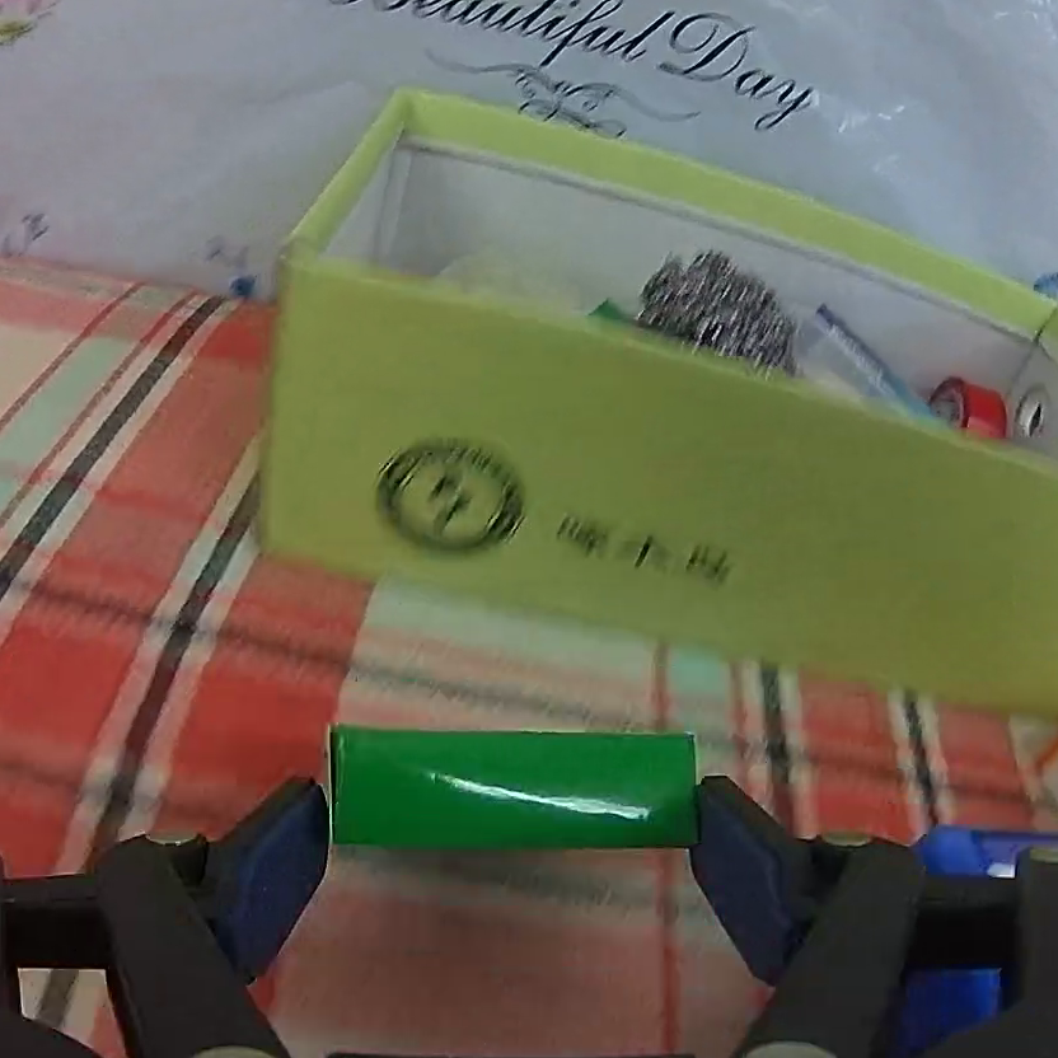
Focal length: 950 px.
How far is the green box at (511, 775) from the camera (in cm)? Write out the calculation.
Actual size ≈ 1.9 cm
Edges: (510, 851), (513, 731)
Size in the image = √((513 - 510)² + (851 - 731)²) = 120 px
Distance from the camera = focal length · actual size / size in the image = 950 · 1.9 / 120 = 15.0 cm
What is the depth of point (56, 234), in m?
0.343
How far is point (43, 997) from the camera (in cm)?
14.8
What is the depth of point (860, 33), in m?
0.281
